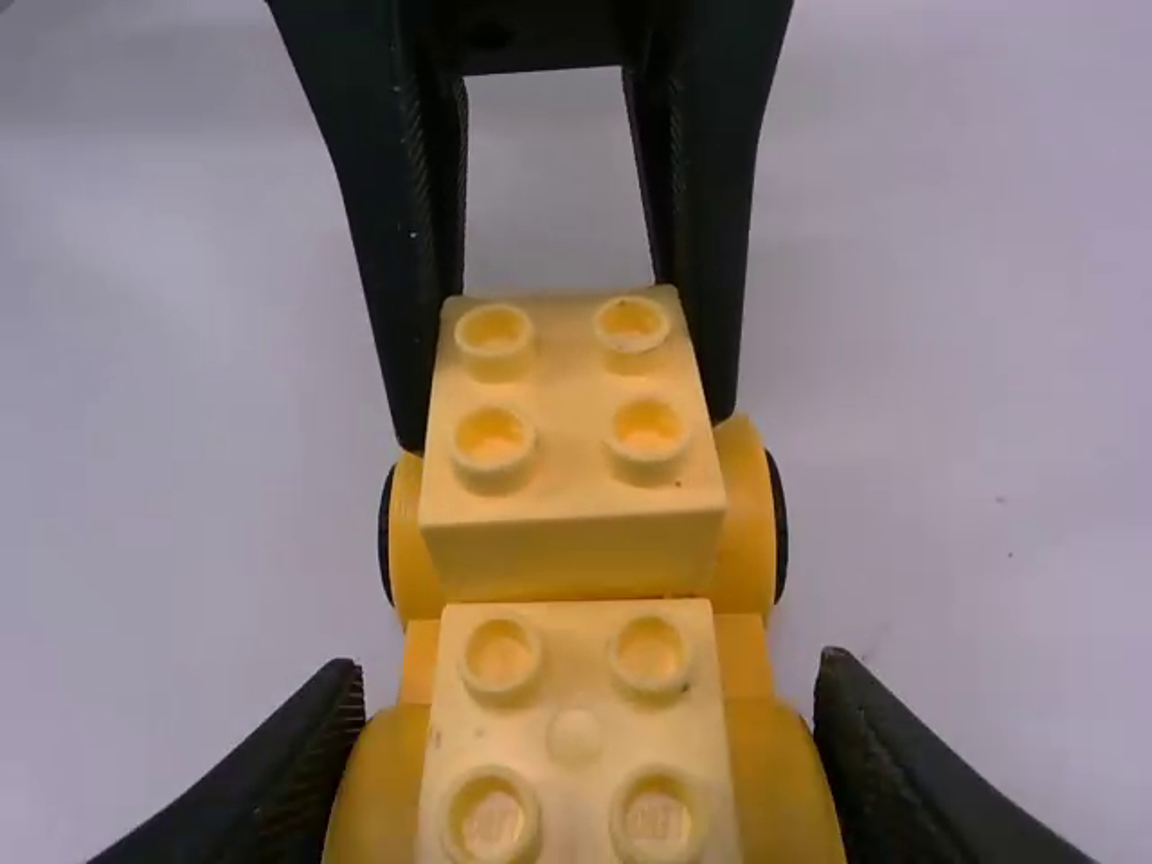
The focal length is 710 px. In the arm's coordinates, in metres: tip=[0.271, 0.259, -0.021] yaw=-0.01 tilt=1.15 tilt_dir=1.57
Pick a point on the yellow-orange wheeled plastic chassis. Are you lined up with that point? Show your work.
Yellow-orange wheeled plastic chassis: pixel (747, 522)
Going straight down, the gripper lands at: (583, 699)
Error right in the picture ~ 0.023 m
Error up in the picture ~ 0.019 m
Picture right, in the arm's axes = (cos(yaw), sin(yaw)) = (cos(-0.01), sin(-0.01)) = (1.000, -0.010)
Picture up, in the arm's axes = (-sin(yaw), cos(yaw)) = (0.010, 1.000)
Move = error right * picture right + error up * picture up = 0.023 * (1.000, -0.010) + 0.019 * (0.010, 1.000) = (0.023, 0.019) m
Target = tip + move = (0.271, 0.259) + (0.023, 0.019) = (0.294, 0.278) m
Length of the move = sqrt(0.023**2 + 0.019**2) = 0.030 m
Lined up (within 0.02 m)? 0.030 >= 0.02, so no
